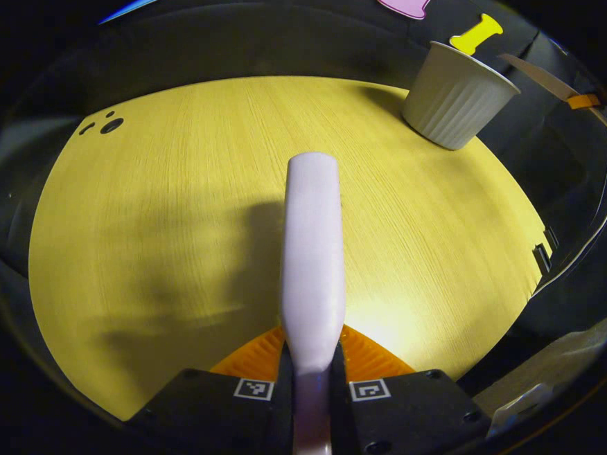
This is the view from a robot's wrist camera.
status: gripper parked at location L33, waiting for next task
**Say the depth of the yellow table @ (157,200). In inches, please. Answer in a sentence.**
Seen from the camera, the yellow table @ (157,200) lies at a depth of 8.3in.

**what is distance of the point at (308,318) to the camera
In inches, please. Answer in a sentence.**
The scene depth at the point at (308,318) is 4.0in.

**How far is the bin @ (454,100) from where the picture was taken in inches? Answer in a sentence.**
The bin @ (454,100) sits 9.7in from the camera.

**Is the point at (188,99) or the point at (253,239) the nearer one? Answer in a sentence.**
Measured from the camera, the closer of the point at (188,99) and the point at (253,239) is the point at (253,239).

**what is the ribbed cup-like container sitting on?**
it's sitting on the table with the wood grain.

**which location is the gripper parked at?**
location L33

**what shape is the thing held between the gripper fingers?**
long and rod-like, with a rounded end

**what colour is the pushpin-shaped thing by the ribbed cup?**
it's bright yellow.

